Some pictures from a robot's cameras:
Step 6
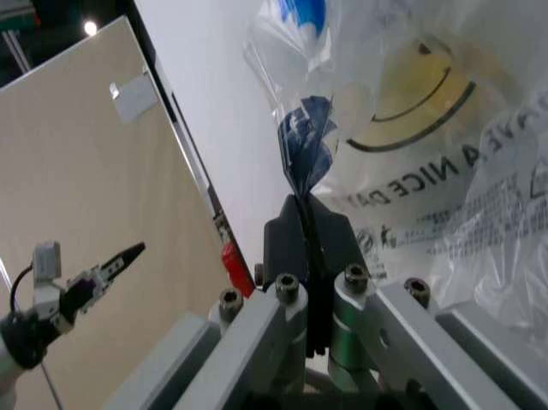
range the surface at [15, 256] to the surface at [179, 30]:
2.0 meters
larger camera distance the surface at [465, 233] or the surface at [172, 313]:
the surface at [172, 313]
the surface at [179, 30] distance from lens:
0.8 meters
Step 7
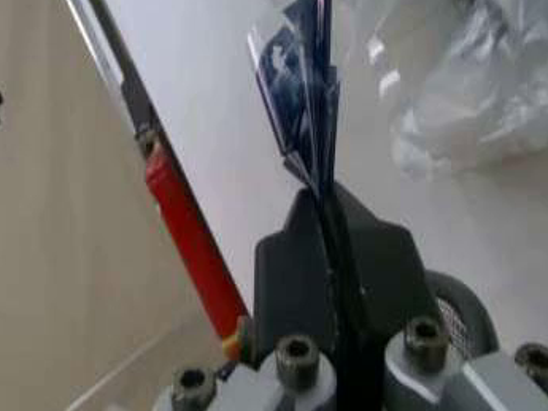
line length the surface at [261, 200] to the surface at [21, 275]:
1.6 meters
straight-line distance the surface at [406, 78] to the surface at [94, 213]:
1.9 meters
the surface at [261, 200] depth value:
0.8 meters
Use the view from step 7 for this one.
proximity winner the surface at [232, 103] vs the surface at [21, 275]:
the surface at [232, 103]
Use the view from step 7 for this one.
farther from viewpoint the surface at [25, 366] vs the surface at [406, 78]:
the surface at [25, 366]
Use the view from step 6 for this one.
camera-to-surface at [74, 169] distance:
2.0 meters
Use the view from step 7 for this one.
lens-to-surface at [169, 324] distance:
2.3 meters
